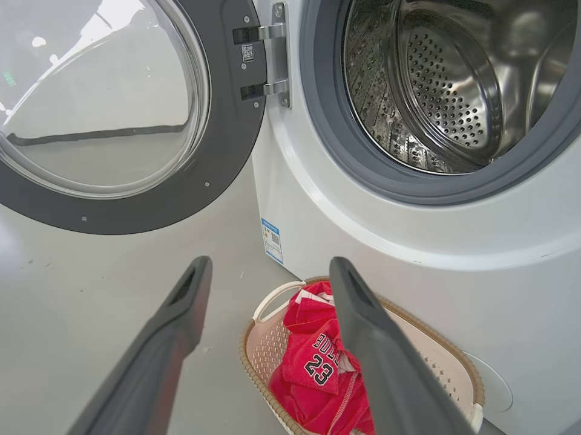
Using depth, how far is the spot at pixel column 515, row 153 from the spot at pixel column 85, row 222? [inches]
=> I'd say 23.3 inches.
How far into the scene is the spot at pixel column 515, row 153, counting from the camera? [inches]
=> Looks like 12.0 inches.
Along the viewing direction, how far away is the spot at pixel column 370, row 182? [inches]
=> I'd estimate 18.0 inches.
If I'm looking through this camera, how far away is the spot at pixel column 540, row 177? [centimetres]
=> Close to 30.1 centimetres.
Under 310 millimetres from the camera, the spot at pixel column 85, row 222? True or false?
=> False
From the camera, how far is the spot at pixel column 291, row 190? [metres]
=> I'd estimate 0.580 metres.
